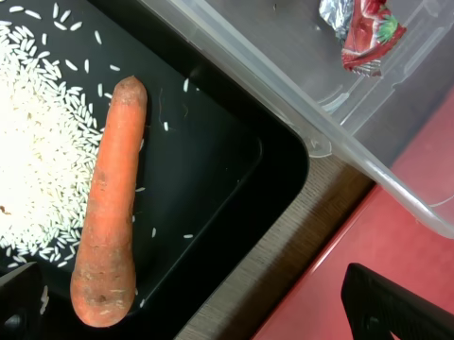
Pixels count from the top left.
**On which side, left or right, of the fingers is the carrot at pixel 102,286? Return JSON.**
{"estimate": "left"}

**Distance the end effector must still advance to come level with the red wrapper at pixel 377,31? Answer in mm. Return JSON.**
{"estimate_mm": 102}

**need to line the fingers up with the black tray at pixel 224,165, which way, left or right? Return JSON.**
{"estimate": "right"}

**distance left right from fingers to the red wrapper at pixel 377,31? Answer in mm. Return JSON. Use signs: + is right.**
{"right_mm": 94}

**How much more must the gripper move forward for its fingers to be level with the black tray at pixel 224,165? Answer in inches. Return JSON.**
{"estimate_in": 4.2}

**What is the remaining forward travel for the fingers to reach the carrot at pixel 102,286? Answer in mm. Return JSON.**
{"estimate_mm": 54}

